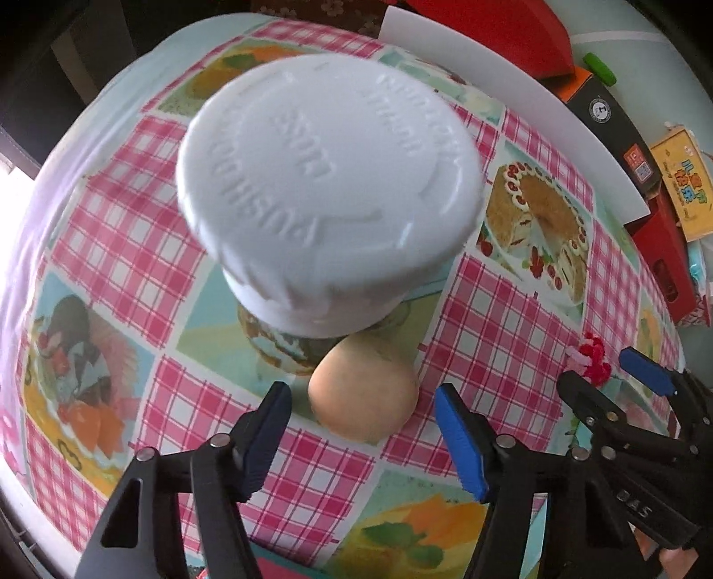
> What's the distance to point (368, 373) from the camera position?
approx. 11.6 cm
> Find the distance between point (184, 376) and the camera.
approx. 11.3 cm
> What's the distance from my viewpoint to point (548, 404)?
approx. 14.9 cm
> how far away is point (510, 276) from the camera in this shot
approx. 15.3 cm
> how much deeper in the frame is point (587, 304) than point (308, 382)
approx. 4.1 cm
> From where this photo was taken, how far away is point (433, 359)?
approx. 13.8 cm
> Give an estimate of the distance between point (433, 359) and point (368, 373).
approx. 4.1 cm
